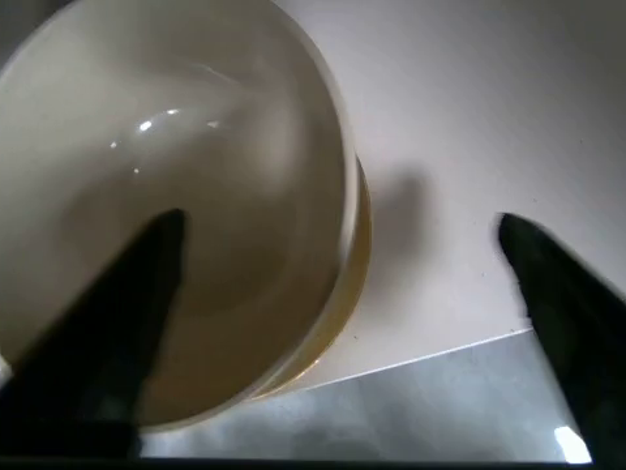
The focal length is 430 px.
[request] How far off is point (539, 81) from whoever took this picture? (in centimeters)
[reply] About 15.3 centimeters.
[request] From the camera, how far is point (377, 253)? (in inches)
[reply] About 6.4 inches.
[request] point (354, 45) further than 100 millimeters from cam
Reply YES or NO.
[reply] YES.
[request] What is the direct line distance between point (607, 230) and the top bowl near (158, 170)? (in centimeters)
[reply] About 16.4 centimeters.
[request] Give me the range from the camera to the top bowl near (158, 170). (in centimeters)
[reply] About 16.8 centimeters.
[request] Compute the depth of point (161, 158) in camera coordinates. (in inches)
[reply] About 6.6 inches.
